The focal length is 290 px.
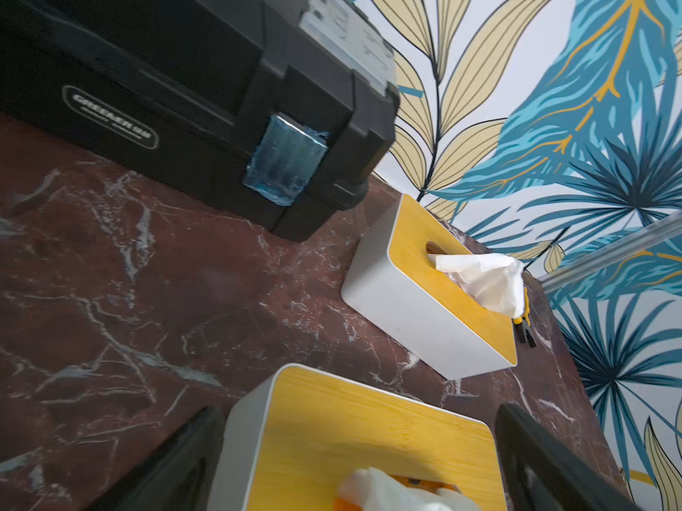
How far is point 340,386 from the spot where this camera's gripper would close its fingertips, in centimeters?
10.0

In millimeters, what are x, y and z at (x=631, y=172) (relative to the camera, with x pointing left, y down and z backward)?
(-600, -161, -553)

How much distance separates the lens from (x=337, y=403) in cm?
18.4

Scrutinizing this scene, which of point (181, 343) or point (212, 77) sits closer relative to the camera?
point (212, 77)

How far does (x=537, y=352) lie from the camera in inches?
22.79

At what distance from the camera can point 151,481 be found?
0.067 metres

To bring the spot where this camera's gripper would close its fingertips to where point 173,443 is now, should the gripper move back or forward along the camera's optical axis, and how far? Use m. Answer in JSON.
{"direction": "back", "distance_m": 0.018}

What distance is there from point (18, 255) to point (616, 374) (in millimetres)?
1016

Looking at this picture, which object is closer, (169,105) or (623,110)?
(169,105)

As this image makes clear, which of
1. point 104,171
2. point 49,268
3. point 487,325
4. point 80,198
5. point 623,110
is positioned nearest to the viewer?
point 49,268

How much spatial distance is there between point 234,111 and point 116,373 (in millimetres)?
192

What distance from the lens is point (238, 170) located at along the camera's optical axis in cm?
25.8

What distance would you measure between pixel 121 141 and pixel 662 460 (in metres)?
1.009

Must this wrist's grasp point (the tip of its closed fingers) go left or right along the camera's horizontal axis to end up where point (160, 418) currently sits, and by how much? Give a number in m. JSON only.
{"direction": "left", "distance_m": 0.132}

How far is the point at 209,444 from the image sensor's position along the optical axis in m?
0.090

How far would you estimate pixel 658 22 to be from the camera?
1.217 ft

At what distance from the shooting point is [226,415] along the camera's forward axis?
0.231 meters

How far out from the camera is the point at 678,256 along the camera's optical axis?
0.614 metres

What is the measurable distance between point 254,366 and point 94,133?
0.733 feet

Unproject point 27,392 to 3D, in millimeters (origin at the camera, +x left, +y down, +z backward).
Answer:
(185, 76, -182)

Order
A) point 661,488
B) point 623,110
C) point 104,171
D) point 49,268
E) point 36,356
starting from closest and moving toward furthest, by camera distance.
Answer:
point 36,356
point 49,268
point 104,171
point 623,110
point 661,488

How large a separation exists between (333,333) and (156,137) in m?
0.235

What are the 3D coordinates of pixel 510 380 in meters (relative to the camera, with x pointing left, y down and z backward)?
(-0.291, 0.201, -0.473)

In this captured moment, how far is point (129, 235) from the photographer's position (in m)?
0.254

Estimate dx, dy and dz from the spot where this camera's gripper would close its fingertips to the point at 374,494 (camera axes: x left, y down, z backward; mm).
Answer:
(-12, 68, -55)

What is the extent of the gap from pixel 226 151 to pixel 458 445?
290mm

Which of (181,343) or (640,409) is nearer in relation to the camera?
(181,343)
